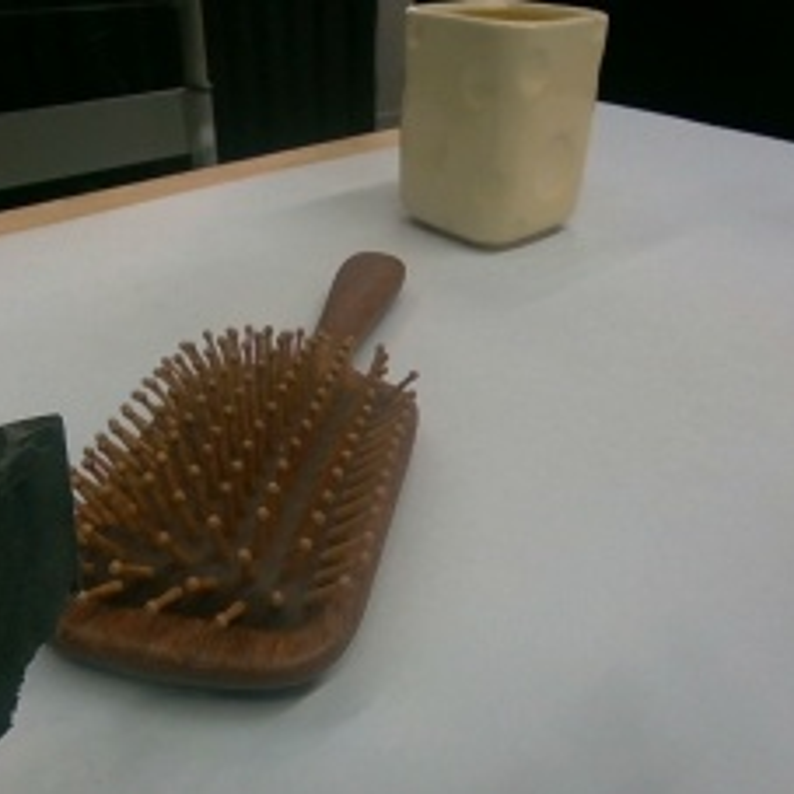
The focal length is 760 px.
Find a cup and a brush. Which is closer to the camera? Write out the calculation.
Cup: at (501, 117), depth: about 36.2 cm
Brush: at (253, 505), depth: about 18.9 cm
Depths: 18.9 < 36.2
Closer: brush
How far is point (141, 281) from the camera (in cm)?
36.6
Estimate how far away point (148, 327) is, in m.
0.33
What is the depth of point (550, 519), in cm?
23.1
